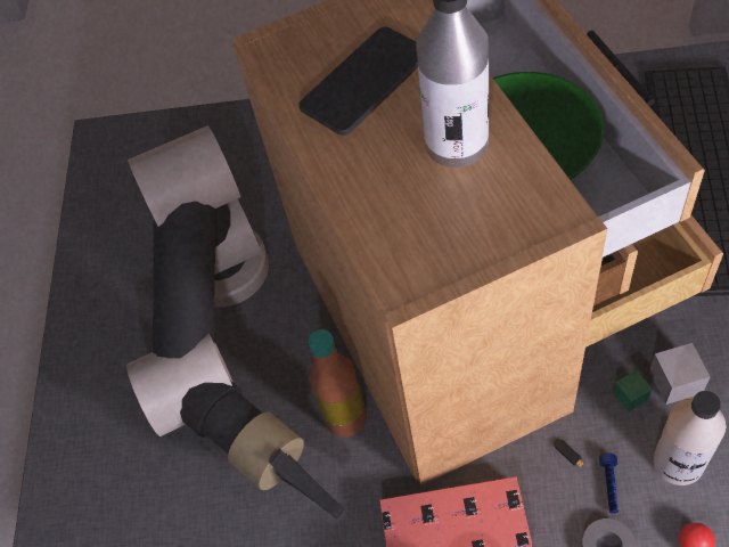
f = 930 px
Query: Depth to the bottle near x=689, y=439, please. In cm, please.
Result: 109.7 centimeters
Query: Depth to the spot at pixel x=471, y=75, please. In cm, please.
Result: 85.8 centimeters
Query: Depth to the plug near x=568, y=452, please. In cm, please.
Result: 124.2 centimeters
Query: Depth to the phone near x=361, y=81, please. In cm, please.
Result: 103.4 centimeters
